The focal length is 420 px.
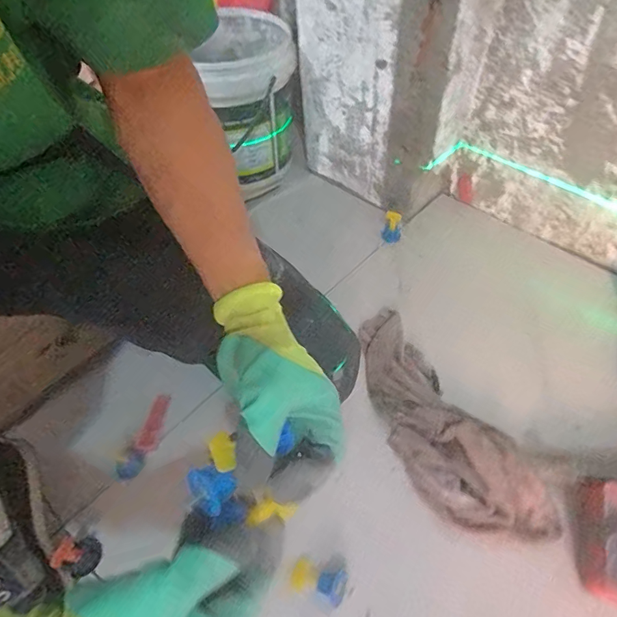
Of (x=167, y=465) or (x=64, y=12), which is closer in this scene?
(x=64, y=12)

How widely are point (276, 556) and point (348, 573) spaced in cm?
17.6

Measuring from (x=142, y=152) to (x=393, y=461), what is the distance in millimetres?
412

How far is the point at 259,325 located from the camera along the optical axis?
31.9 centimetres

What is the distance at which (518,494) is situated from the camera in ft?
1.427

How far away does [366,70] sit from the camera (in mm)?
613

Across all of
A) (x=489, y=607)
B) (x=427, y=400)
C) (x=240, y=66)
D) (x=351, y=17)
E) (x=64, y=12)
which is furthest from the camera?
(x=240, y=66)

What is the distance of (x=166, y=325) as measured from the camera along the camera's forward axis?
1.477 feet

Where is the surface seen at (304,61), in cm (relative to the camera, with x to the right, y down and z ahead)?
(-0.5, -41.1, 68.1)

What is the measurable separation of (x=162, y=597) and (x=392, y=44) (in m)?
0.645

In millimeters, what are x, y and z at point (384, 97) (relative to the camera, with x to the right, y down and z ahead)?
(117, -324, 620)

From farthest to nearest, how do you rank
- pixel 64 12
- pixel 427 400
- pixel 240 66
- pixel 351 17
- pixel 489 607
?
pixel 240 66
pixel 351 17
pixel 427 400
pixel 489 607
pixel 64 12

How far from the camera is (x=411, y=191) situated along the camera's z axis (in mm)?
715

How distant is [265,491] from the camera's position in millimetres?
308

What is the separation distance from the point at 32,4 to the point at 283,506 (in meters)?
0.362

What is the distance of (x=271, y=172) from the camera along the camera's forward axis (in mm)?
826

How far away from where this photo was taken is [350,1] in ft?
1.816

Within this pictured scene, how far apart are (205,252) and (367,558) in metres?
0.355

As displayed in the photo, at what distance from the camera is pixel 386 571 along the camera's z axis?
1.426 ft

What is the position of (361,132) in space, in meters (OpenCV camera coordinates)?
(0.092, -0.302, 0.699)

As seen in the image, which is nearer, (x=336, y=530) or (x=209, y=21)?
(x=209, y=21)

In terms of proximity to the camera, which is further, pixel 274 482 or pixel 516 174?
pixel 516 174

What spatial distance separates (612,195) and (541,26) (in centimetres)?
26.1
